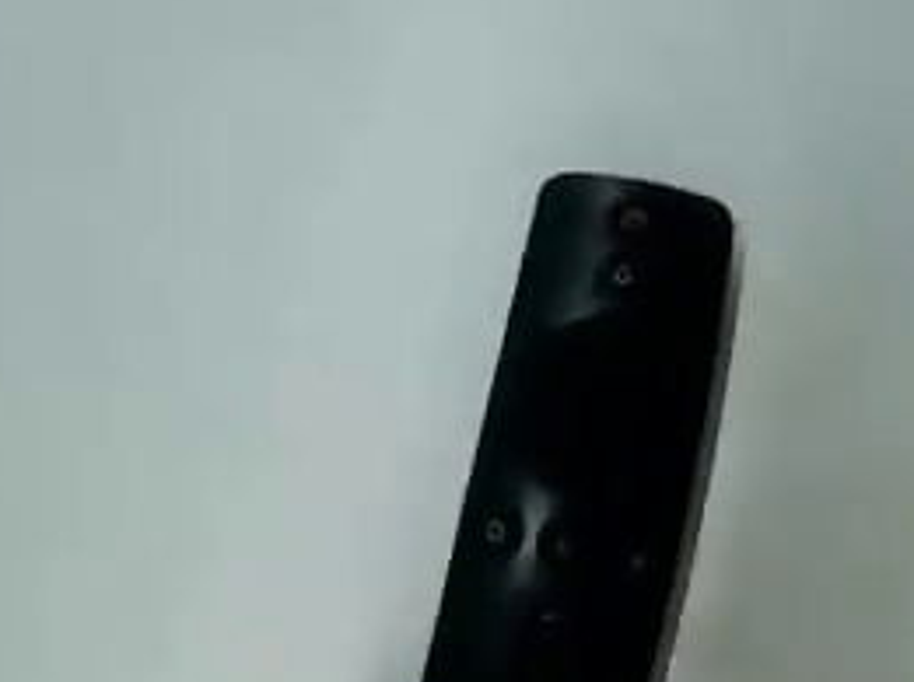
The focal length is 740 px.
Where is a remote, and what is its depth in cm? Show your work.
Pixel: (565, 564)
Endpoints: (452, 559), (677, 613)
Span in pixels = √((677 - 452)² + (613 - 559)²) = 231 px
True span ≈ 3.6 cm
Depth = focal length × true span / span in pixels = 740 × 3.6 / 231 = 11.5 cm
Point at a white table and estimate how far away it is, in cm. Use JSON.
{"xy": [103, 197], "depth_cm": 16.8}
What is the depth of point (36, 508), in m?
0.15
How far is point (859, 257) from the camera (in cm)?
14.5
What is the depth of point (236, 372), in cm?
15.4
